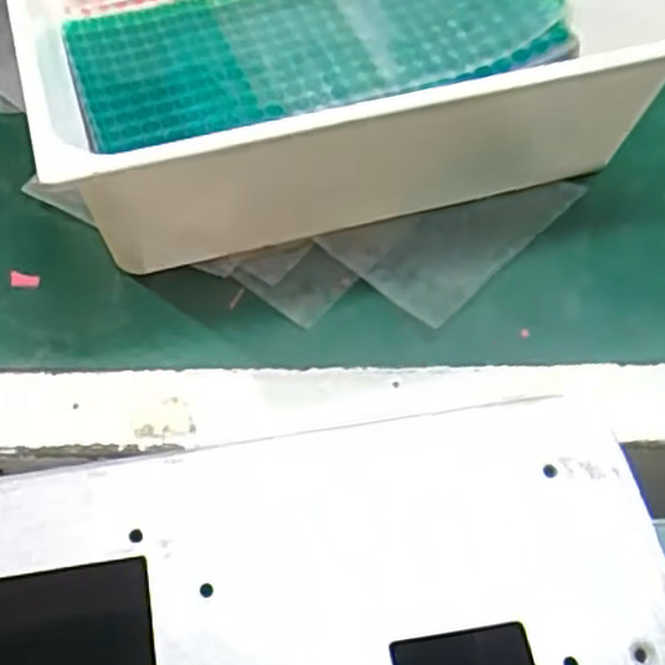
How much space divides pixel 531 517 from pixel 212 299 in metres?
0.247

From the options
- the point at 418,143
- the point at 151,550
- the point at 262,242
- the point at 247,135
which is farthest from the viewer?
the point at 262,242

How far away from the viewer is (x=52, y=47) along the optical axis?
554 mm

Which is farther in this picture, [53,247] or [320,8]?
[320,8]

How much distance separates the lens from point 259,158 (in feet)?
1.350

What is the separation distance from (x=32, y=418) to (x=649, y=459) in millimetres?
312

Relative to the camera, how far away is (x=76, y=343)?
47.2 centimetres

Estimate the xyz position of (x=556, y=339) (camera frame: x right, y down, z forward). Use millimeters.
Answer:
(119, 3, 492)

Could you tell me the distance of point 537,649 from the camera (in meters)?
0.287

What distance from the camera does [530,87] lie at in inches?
17.09

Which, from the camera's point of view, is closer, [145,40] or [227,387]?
[227,387]

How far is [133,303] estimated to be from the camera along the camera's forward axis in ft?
1.614

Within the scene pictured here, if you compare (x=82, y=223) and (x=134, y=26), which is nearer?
(x=82, y=223)

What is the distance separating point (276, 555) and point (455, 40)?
0.419m

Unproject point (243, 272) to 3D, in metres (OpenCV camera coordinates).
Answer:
(-0.051, -0.035, 0.505)

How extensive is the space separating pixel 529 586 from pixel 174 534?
0.379 feet

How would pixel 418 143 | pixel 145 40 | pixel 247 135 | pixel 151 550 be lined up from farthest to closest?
pixel 145 40 > pixel 418 143 > pixel 247 135 > pixel 151 550

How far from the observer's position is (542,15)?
57.8cm

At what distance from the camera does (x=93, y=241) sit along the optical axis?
0.515 m

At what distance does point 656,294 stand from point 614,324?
0.113ft

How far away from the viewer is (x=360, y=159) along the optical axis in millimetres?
435

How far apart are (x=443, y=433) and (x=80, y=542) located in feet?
0.423

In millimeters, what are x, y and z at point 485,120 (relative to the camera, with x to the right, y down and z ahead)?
(75, -105, 444)
